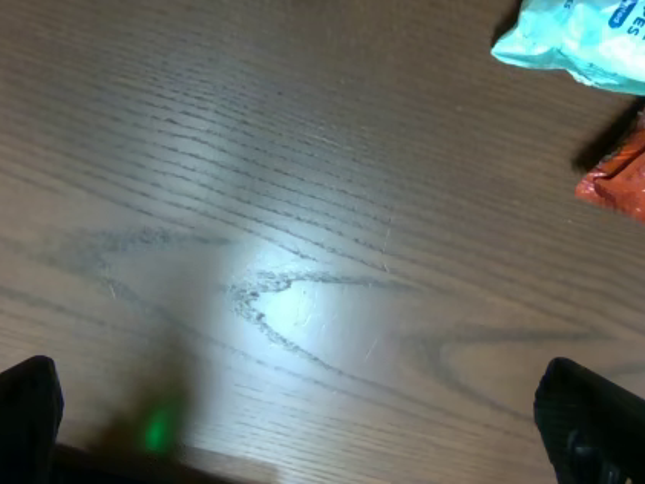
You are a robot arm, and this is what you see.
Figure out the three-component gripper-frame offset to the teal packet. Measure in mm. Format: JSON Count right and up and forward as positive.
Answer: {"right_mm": 127, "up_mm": 50, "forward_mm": 124}
